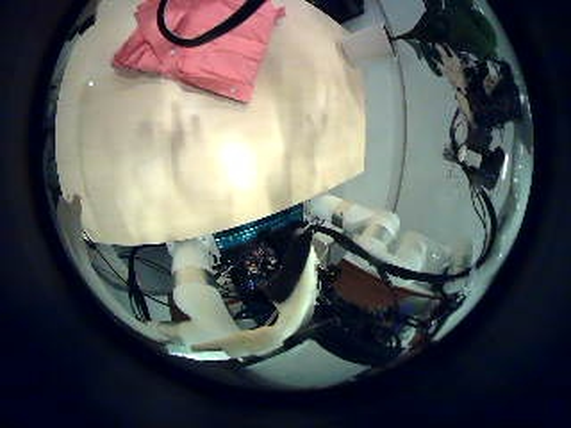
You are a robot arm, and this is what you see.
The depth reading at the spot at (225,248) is 32 cm.
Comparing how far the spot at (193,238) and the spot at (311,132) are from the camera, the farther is the spot at (311,132).
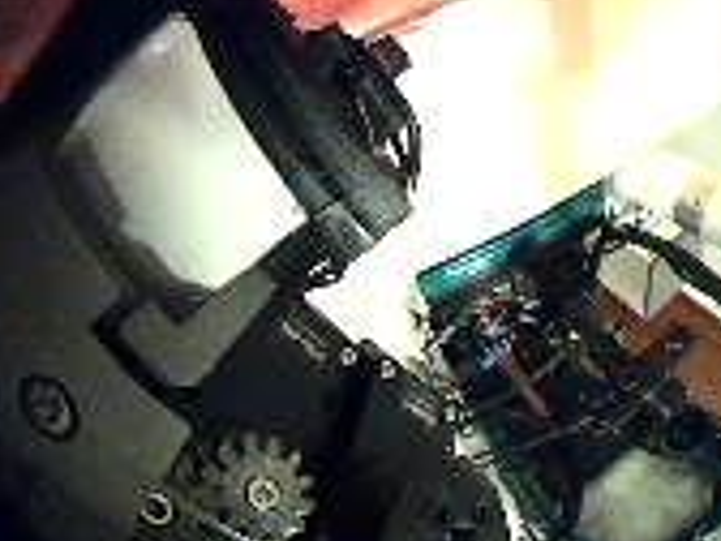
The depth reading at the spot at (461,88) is 24 cm.
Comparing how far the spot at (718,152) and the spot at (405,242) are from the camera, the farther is the spot at (718,152).
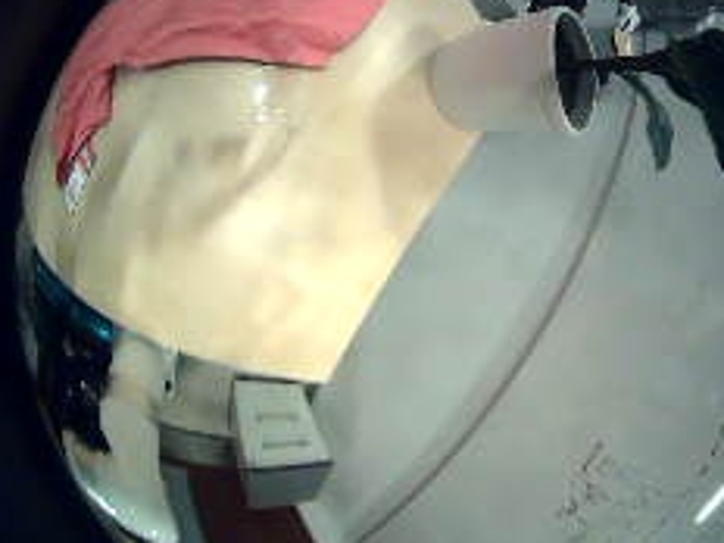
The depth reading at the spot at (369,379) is 101 cm.
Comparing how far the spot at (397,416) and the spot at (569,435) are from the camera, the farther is the spot at (397,416).
